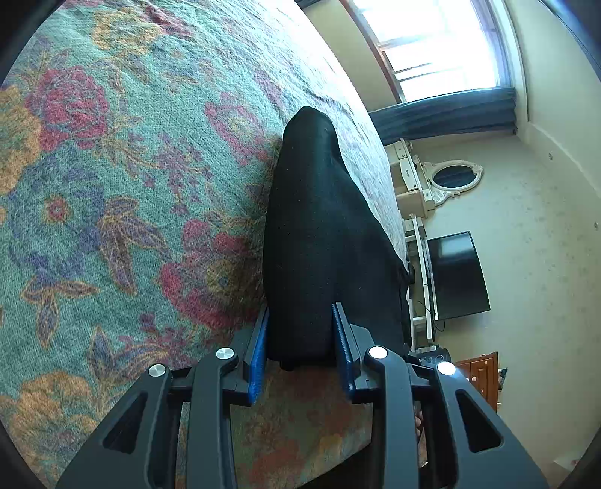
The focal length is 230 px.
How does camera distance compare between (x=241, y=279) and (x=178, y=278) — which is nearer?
(x=178, y=278)

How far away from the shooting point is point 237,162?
0.17 metres

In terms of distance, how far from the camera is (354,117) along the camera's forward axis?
75.7 centimetres

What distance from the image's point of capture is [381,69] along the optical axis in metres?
2.11

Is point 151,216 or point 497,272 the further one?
point 497,272

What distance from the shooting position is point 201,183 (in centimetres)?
13.5

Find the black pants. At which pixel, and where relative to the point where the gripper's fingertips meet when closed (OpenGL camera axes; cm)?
(316, 245), offset (0.9, 3.9, -0.3)

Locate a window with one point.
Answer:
[432, 41]

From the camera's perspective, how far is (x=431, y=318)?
160.2cm

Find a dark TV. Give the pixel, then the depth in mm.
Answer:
(456, 275), 1715 mm

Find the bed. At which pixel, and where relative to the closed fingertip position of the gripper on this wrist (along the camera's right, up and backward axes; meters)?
(113,169), offset (-0.095, 0.076, 0.049)

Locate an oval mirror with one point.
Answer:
[453,176]

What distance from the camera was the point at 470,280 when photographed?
1.61 m

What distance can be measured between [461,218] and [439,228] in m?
0.32

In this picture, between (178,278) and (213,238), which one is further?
(213,238)

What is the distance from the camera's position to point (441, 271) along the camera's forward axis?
72.00 inches

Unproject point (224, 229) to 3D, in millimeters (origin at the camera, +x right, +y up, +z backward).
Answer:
(-50, 15, -145)

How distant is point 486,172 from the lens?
7.084 ft

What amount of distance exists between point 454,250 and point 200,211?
2314 mm

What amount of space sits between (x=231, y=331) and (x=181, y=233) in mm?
67

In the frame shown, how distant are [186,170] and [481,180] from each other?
326.2 centimetres

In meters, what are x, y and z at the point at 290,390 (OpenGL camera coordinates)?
(-0.008, -0.112, -0.163)
